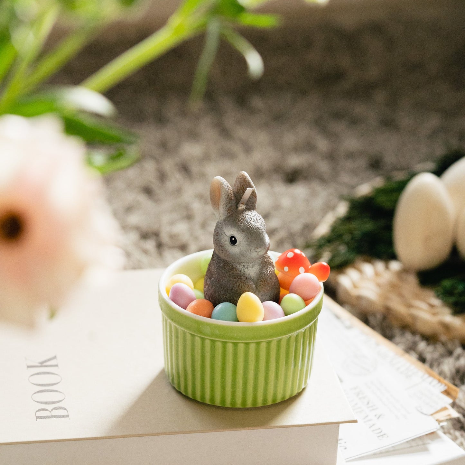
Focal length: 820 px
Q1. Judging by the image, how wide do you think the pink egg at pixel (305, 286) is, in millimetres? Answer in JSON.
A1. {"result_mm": 16}

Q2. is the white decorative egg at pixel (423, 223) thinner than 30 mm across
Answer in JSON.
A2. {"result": false}

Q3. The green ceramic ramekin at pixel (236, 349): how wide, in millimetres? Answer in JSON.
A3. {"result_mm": 81}

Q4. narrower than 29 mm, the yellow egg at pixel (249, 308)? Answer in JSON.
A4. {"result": true}

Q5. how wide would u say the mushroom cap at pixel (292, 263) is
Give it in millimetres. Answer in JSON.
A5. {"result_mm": 19}

